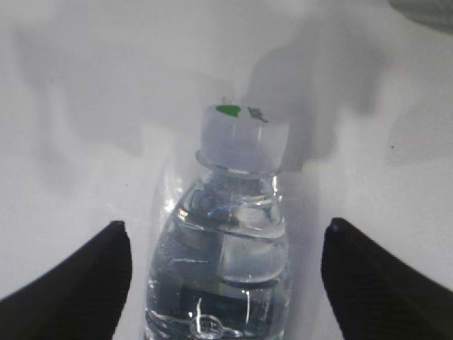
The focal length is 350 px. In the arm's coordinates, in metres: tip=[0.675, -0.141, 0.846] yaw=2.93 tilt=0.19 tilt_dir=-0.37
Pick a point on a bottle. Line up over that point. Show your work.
Bottle: at (239, 246)
Spot straight below the gripper: (238, 181)
Offset right in the image ≈ 0.002 m
Offset up in the image ≈ -0.025 m
Image right, in the arm's axes = (cos(yaw), sin(yaw)) = (cos(2.93), sin(2.93)) = (-0.978, 0.210)
Image up, in the arm's axes = (-sin(yaw), cos(yaw)) = (-0.210, -0.978)
Move = offset right * image right + offset up * image up = 0.002 * (-0.978, 0.210) + (-0.025) * (-0.210, -0.978) = (0.003, 0.025) m
Goal = tip + move = (0.675, -0.141) + (0.003, 0.025) = (0.678, -0.116) m
Distance to move = sqrt(0.003^2 + 0.025^2) = 0.025 m
Lined up to begin with (within 0.02 m)? 0.025 >= 0.02, so no
